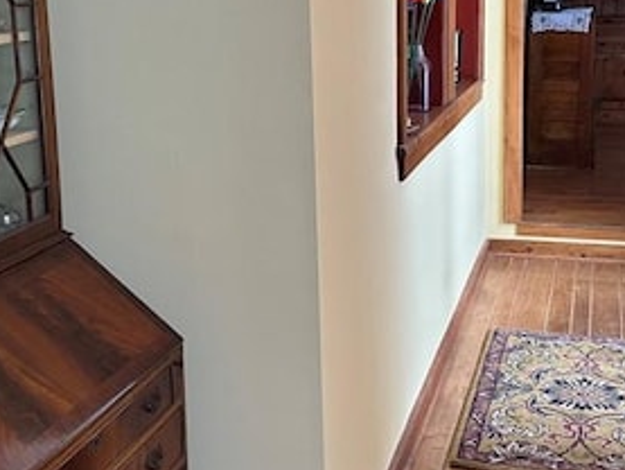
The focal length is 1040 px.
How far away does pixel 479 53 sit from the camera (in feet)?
16.5

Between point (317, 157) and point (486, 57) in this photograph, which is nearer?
point (317, 157)

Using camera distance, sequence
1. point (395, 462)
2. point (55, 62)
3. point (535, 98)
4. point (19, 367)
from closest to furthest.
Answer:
1. point (19, 367)
2. point (55, 62)
3. point (395, 462)
4. point (535, 98)

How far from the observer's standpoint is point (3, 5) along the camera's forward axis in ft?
6.94

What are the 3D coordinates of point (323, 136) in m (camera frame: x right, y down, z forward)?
(0.03, -0.22, 2.30)

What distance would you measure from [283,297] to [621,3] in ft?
25.3

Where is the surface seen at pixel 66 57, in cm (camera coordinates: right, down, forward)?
(-56, -40, 234)

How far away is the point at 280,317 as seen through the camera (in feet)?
7.75

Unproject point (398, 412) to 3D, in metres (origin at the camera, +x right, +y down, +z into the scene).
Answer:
(0.27, 0.55, 3.29)

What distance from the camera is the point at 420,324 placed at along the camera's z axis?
363cm

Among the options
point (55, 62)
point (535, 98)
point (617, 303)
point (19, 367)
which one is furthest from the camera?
point (535, 98)

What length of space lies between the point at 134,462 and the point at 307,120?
2.61 ft

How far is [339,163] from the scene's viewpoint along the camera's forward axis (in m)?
2.44

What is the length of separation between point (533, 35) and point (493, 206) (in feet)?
6.94

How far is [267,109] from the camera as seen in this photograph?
7.33 feet

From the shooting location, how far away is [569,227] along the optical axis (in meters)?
5.64

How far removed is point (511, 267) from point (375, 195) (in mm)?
2668

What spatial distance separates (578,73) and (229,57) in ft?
17.1

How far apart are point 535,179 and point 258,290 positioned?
4.92 m

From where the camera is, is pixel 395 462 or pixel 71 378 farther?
pixel 395 462

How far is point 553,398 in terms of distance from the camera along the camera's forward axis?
379 cm

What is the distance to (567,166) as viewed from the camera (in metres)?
7.28
